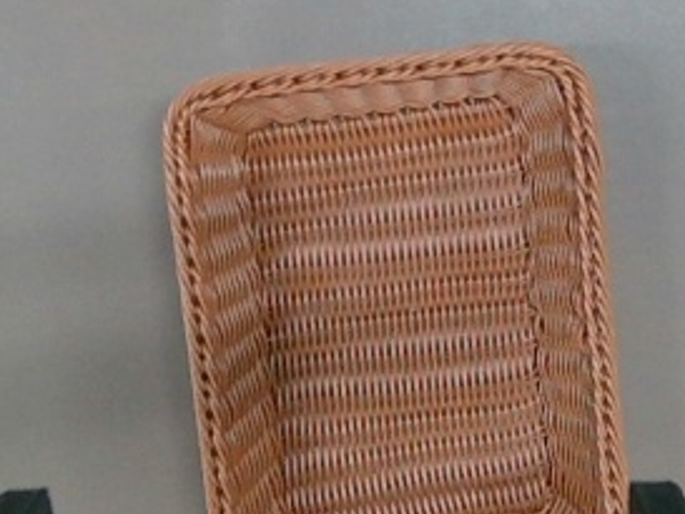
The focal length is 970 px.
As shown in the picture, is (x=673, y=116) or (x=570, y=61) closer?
(x=570, y=61)

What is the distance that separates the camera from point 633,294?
2.011 feet

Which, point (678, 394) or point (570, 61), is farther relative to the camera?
point (678, 394)

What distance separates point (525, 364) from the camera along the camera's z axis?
62.2 cm

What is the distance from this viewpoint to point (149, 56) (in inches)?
23.83

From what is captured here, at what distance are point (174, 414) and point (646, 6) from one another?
0.397 meters

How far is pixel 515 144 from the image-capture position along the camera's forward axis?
594mm

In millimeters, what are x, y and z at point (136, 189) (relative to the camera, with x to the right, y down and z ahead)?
(-129, -44, 624)

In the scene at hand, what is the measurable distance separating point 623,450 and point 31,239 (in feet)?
1.275

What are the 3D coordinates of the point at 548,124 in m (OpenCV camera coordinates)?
(0.121, -0.079, 0.562)

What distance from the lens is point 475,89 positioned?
0.578 m

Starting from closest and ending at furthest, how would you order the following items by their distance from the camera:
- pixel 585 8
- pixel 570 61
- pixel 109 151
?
pixel 570 61
pixel 585 8
pixel 109 151

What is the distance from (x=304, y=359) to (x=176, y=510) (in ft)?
0.441

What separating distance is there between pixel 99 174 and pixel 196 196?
0.089 meters

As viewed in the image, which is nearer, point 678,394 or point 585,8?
point 585,8

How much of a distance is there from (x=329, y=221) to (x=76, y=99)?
17.7 centimetres

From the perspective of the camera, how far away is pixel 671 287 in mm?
610

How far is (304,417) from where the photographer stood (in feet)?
2.103

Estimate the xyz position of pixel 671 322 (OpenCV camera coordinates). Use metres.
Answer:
(0.210, 0.041, 0.615)

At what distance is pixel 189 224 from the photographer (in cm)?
56.6

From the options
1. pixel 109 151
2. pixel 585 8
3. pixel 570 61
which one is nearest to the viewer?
pixel 570 61

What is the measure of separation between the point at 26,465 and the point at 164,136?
25.4 cm

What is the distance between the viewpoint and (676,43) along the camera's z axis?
578 mm
